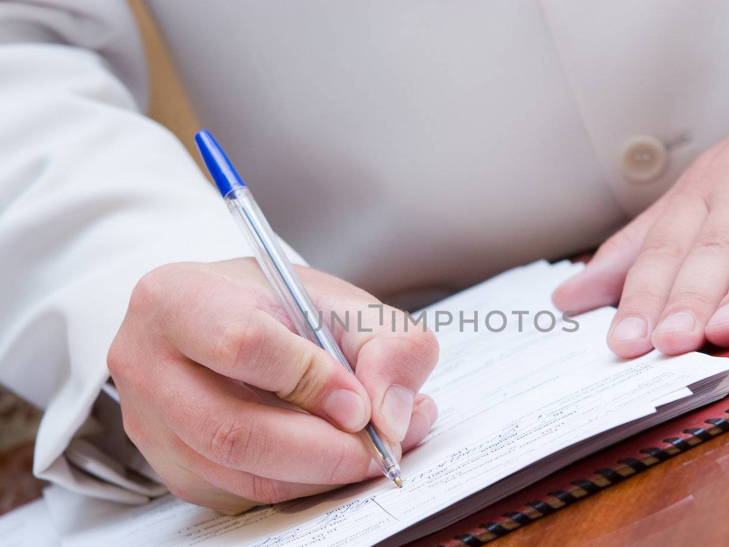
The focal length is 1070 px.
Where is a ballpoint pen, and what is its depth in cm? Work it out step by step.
Location: (283, 274)
Endpoints: (200, 131), (400, 486)
Span in pixels = sqrt((400 - 200)^2 + (486 - 131)^2) = 407 px
Physical span: about 13.6 cm
Distance = focal length * physical span / span in pixels = 1070 * 13.6 / 407 = 35.8 cm
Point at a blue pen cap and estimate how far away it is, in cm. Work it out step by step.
Location: (218, 162)
Endpoints: (199, 131), (232, 189)
Span in pixels = sqrt((232 - 199)^2 + (189 - 131)^2) = 67 px
Physical span: about 2.3 cm
Distance = focal length * physical span / span in pixels = 1070 * 2.3 / 67 = 36.7 cm
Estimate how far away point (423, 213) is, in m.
0.517
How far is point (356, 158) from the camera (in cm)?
51.2
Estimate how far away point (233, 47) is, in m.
0.502
